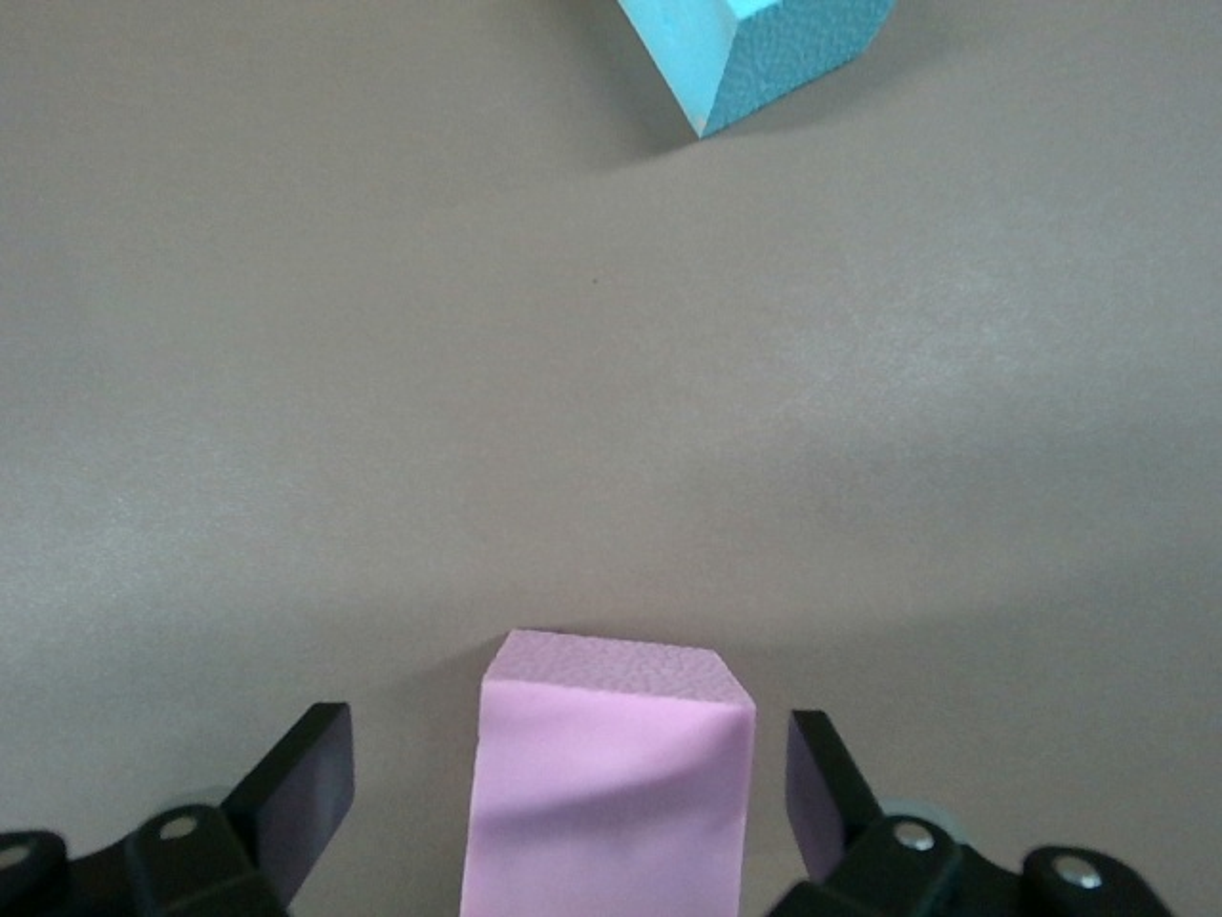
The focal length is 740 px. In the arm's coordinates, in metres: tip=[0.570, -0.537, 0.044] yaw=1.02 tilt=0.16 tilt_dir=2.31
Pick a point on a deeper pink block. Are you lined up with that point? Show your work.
Deeper pink block: pixel (613, 759)
Where the gripper would land: (570, 746)
Offset right in the image ≈ 0.009 m
Offset up in the image ≈ 0.001 m
Image right, in the arm's axes = (cos(yaw), sin(yaw)) = (cos(1.02), sin(1.02)) = (0.523, 0.852)
Image up, in the arm's axes = (-sin(yaw), cos(yaw)) = (-0.852, 0.523)
Move = offset right × image right + offset up × image up = 0.009 × (0.523, 0.852) + 0.001 × (-0.852, 0.523) = (0.004, 0.008) m
Target = tip + move = (0.570, -0.537) + (0.004, 0.008) = (0.574, -0.529) m
Distance to move = √(0.004² + 0.008²) = 0.009 m
Lined up (within 0.02 m)? 0.009 < 0.02, so yes
